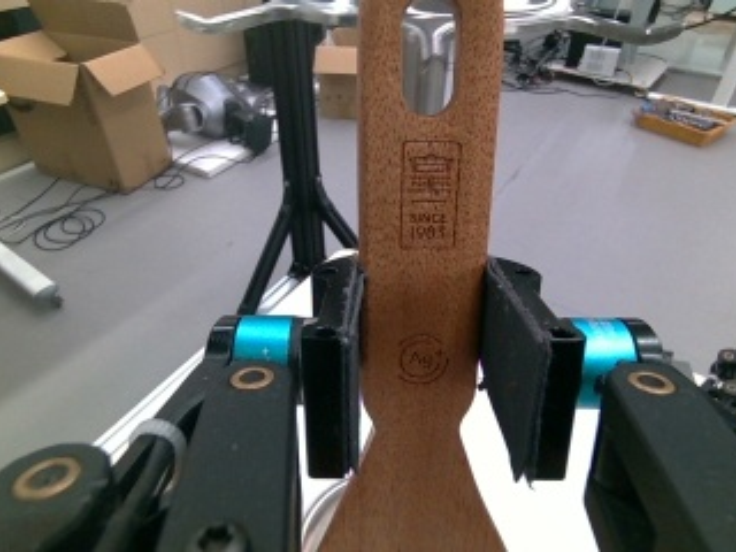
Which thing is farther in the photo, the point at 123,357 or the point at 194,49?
the point at 194,49

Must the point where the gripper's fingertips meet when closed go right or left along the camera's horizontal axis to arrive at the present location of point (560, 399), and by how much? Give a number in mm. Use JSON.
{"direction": "right", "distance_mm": 17}

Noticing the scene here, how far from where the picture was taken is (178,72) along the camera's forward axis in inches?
108.47

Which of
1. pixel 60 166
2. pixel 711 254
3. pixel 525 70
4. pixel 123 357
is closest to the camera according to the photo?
pixel 123 357

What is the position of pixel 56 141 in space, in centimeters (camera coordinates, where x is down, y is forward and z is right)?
(-54.8, 202.9, -126.7)

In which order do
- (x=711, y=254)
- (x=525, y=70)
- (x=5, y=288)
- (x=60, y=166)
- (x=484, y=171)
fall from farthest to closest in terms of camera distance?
(x=525, y=70) → (x=60, y=166) → (x=711, y=254) → (x=5, y=288) → (x=484, y=171)

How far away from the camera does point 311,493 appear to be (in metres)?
0.422

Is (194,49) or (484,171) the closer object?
(484,171)

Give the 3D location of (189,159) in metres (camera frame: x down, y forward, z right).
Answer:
(-0.520, 2.239, -0.797)

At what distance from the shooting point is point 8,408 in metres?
1.240

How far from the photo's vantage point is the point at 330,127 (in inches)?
103.46

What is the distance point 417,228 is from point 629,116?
317.8 cm

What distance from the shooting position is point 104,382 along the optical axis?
1301mm

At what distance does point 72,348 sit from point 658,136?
9.104 ft

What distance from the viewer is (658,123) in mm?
2562

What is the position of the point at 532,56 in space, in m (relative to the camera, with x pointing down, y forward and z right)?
(-1.501, 3.385, 1.124)

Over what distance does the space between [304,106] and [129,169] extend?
3.611 ft

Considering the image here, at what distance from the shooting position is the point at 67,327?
57.59 inches

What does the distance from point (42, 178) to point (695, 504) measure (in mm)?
2619

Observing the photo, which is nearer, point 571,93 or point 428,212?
point 428,212

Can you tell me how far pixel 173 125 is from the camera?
2297mm

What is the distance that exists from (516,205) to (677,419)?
207.0 centimetres

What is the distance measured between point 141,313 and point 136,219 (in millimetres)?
566

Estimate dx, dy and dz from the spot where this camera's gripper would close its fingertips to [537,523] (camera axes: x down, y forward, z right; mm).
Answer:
(197, 295, 129)

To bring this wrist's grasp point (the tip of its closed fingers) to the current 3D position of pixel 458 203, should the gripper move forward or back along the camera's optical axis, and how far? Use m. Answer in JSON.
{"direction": "back", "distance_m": 0.026}

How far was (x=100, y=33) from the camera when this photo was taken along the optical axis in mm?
1995

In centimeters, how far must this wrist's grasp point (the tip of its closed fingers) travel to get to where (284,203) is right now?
139.5
